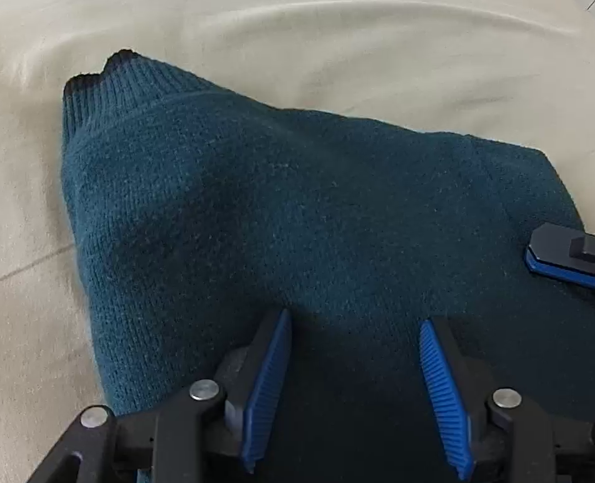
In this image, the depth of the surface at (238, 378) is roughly 8.1 cm.
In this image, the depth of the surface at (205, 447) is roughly 6.6 cm.
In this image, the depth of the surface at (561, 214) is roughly 15.9 cm.
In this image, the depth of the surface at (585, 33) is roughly 46.7 cm.
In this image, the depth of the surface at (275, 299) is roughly 10.8 cm.
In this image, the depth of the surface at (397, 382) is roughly 10.5 cm.
